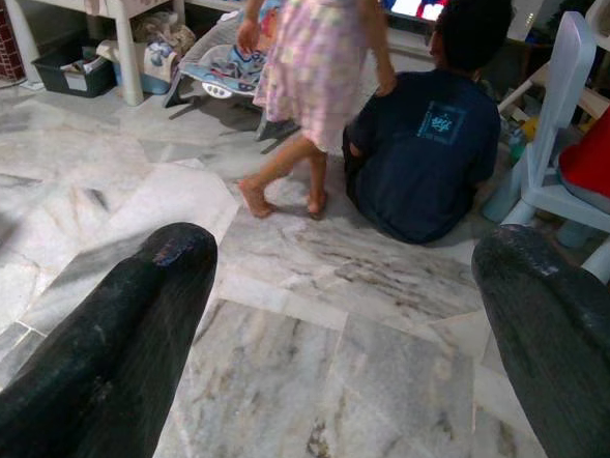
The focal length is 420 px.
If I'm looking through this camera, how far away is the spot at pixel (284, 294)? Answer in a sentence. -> It's roughly 102.4 centimetres from the lens.
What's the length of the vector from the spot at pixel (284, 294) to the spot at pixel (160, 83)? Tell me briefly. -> ~108.3 centimetres
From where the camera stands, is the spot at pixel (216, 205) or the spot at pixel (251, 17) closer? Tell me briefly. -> The spot at pixel (251, 17), I think.
